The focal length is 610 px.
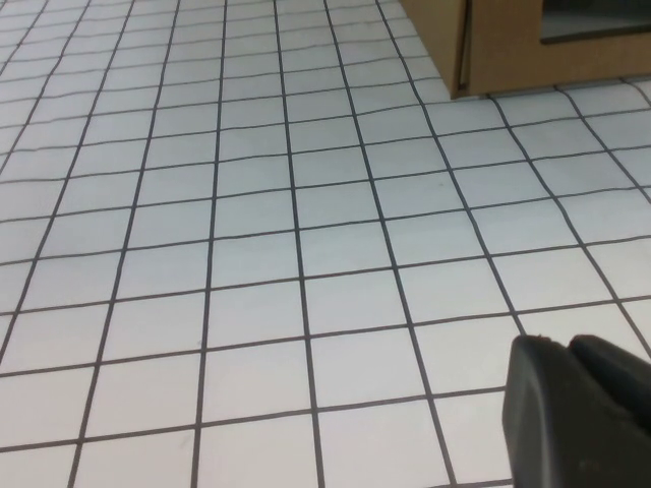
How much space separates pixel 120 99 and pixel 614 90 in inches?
13.94

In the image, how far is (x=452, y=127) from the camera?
1.334ft

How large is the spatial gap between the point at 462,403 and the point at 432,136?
20.1cm

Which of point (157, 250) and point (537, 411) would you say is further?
point (157, 250)

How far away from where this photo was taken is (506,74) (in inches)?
16.34

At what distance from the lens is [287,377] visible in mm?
268

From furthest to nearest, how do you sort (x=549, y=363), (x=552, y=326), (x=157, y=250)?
1. (x=157, y=250)
2. (x=552, y=326)
3. (x=549, y=363)

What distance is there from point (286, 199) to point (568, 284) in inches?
6.29

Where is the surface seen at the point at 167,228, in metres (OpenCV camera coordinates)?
(-0.086, -0.014, 0.350)

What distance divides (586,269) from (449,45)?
0.648 ft

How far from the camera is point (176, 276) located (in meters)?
0.32

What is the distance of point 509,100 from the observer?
0.43 meters

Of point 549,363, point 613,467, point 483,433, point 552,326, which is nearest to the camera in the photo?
point 613,467

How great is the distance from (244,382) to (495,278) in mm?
132

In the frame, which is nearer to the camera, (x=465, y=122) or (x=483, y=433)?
(x=483, y=433)

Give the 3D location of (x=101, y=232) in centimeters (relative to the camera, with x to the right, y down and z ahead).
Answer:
(-12.4, -1.1, 35.1)

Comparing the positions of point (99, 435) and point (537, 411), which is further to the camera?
point (99, 435)

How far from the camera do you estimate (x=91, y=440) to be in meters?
0.25

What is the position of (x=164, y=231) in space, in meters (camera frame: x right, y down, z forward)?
(-0.087, -0.012, 0.348)

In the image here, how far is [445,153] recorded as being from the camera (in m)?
0.39

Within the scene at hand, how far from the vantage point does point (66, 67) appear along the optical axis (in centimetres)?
51.7

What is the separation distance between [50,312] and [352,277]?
0.495ft

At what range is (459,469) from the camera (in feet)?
0.76
